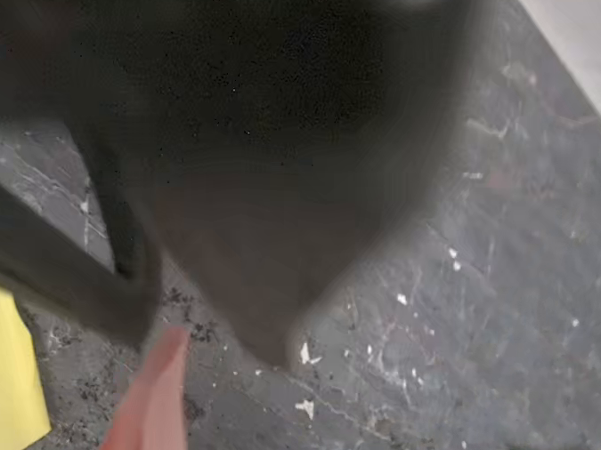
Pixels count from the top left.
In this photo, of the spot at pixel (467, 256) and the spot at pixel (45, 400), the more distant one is the spot at pixel (467, 256).
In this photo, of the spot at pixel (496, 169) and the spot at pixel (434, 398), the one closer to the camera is the spot at pixel (434, 398).
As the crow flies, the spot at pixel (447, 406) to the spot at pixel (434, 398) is 1.0 cm.
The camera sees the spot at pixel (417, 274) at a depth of 36.8 cm.
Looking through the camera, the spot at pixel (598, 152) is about 53.2 cm away.
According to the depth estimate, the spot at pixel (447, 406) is 35.5 cm from the camera.
